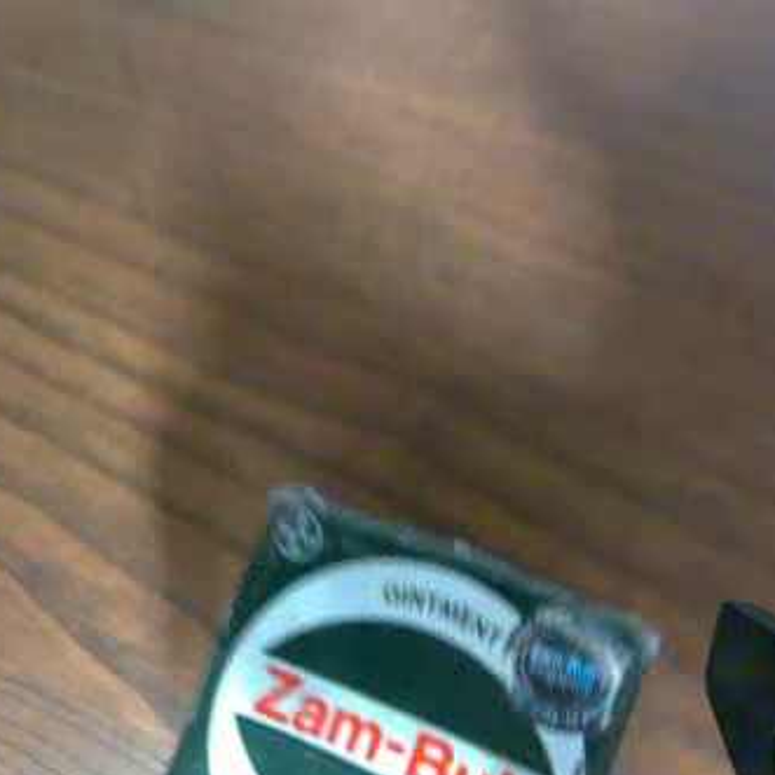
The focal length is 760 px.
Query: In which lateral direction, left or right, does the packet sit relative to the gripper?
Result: Right.
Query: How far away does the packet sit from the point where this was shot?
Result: Around 11.3 centimeters.
